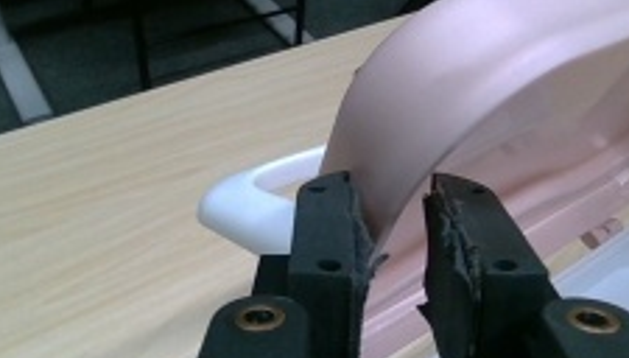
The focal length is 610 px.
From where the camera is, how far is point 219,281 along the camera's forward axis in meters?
0.401

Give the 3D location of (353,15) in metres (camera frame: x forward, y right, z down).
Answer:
(1.942, 0.127, -0.520)

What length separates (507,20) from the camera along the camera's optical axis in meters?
0.102

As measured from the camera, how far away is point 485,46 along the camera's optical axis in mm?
99

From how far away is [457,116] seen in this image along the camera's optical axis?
0.097m

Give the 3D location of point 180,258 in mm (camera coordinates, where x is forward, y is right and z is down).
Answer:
(412, -90, 54)

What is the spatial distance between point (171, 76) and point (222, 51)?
0.179m

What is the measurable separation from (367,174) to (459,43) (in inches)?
1.16

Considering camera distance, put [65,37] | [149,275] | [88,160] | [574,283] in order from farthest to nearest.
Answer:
[65,37] → [88,160] → [149,275] → [574,283]

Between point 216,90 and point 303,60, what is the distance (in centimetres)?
9.8

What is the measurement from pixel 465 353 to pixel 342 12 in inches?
76.74

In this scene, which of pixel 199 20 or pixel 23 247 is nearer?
pixel 23 247

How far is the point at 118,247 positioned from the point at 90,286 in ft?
0.113

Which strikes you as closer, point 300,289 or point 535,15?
point 300,289

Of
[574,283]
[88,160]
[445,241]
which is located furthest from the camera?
[88,160]

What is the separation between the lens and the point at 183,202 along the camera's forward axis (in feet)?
1.482

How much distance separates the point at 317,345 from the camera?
7.8 cm

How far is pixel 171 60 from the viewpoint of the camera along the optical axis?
166.2cm

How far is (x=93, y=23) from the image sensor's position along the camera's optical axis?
1797 millimetres

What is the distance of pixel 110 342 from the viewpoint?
0.363 meters

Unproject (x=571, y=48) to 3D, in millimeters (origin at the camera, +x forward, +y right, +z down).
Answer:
(97, 42, -21)

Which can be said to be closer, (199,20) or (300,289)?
(300,289)
